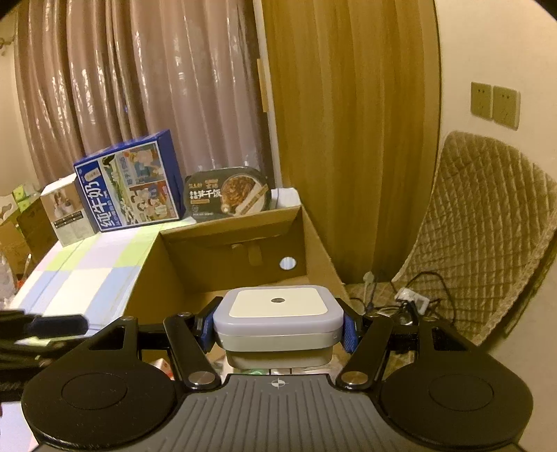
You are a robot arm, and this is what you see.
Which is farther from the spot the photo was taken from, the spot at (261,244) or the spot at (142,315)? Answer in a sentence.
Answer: Out of the spot at (261,244) and the spot at (142,315), the one further from the camera is the spot at (261,244).
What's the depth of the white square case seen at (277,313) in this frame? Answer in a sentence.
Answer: Looking through the camera, the white square case seen at (277,313) is about 105 mm away.
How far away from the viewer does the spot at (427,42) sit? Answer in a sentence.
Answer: The spot at (427,42) lies at roughly 486 mm from the camera.
